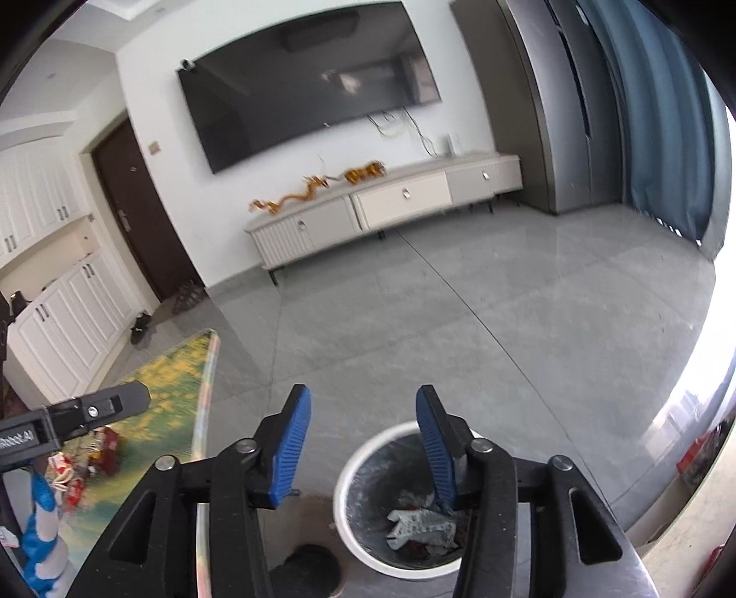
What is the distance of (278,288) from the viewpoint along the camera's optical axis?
1.664m

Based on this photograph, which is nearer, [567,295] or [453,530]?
[453,530]

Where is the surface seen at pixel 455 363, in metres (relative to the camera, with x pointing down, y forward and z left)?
(0.132, 0.831, -0.282)

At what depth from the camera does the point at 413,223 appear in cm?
186.3

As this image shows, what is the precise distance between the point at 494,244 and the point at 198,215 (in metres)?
1.883

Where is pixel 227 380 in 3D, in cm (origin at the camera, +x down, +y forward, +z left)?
(25.4, 109.1, 57.5)

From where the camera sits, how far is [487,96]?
4.558 ft

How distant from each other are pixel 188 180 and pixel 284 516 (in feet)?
6.463

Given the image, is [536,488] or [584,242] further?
[584,242]

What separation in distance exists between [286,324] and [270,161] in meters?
1.077

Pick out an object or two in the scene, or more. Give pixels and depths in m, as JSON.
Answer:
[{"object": "big dark TV", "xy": [308, 96], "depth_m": 1.303}]

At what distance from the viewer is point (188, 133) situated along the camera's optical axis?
4.264 feet

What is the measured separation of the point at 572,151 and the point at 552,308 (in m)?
1.211

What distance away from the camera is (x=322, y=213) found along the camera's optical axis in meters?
1.521

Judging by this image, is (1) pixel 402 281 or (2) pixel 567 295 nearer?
(2) pixel 567 295

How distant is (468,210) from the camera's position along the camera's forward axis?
1.817 metres

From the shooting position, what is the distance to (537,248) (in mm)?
1206

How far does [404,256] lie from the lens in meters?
1.500
